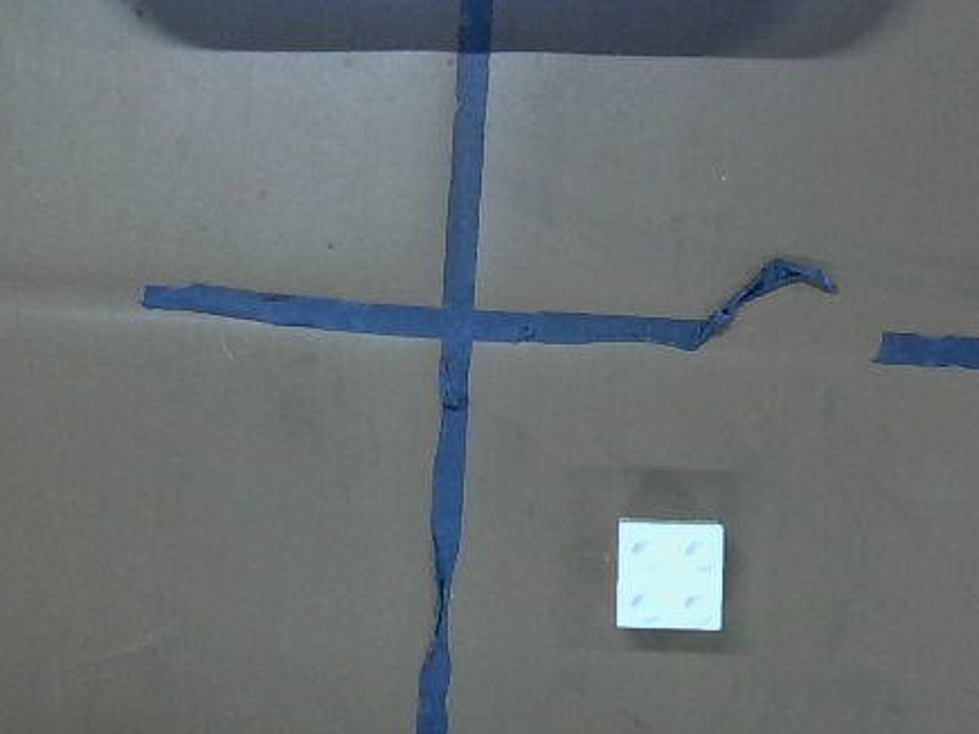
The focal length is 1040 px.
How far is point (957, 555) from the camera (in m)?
0.333
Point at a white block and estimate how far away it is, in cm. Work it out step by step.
Pixel: (671, 561)
Opposite edges: (670, 521), (670, 629)
Size in pixels = 629 - 521 = 108 px
Actual size ≈ 3.3 cm
Distance = focal length * actual size / size in pixels = 1040 * 3.3 / 108 = 31.8 cm
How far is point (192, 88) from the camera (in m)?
0.338
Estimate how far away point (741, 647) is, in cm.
33.5
